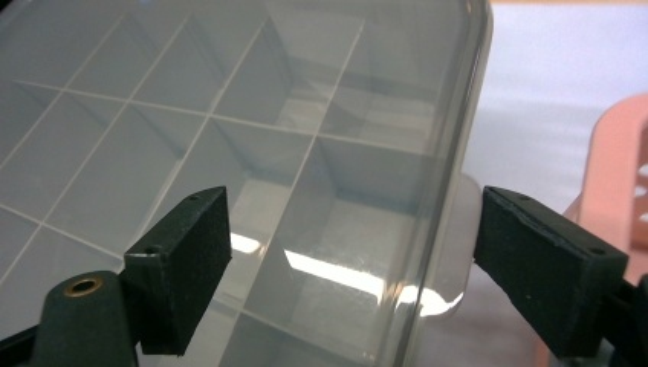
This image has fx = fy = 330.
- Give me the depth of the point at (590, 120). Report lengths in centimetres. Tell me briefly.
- The distance from the camera to the point at (590, 120) is 18.0 centimetres.
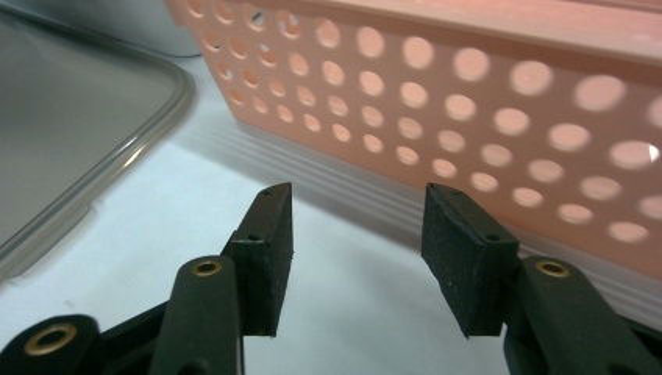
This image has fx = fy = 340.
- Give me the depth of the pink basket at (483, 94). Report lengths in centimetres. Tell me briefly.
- The distance from the camera to the pink basket at (483, 94) is 9.5 centimetres.
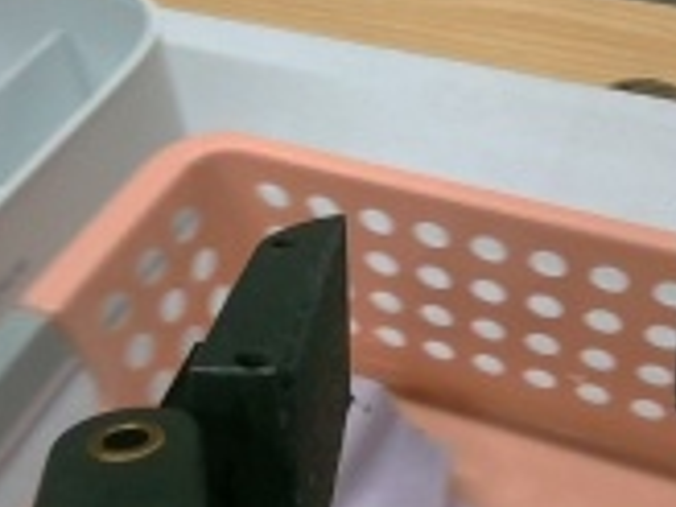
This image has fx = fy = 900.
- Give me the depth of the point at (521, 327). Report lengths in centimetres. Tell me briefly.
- The distance from the camera to the point at (521, 327) is 23.1 centimetres.
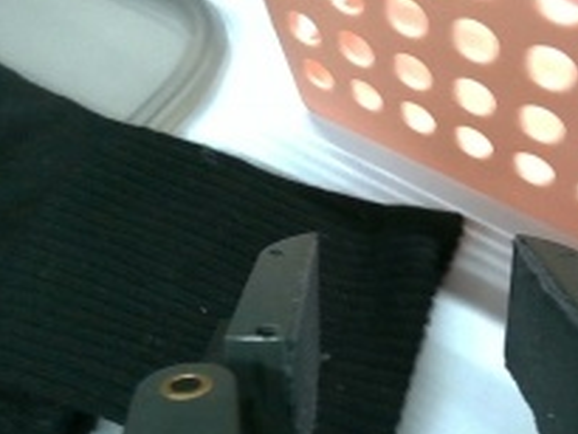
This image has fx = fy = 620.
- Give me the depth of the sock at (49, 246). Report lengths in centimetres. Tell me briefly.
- The distance from the camera to the sock at (49, 246) is 16.1 centimetres.
